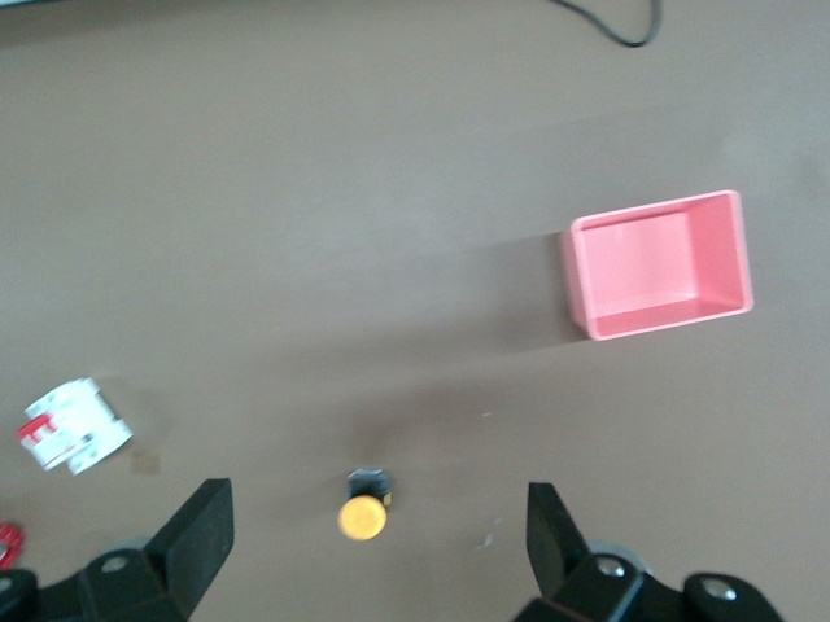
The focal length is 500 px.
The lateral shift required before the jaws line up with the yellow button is 3.7 cm to the left.
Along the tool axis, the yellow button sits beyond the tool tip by 26.3 cm.
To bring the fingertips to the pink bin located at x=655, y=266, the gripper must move 25.5 cm to the right, 6.7 cm up and 35.1 cm forward.
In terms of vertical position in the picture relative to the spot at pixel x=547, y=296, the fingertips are further down.
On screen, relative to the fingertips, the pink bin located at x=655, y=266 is higher.
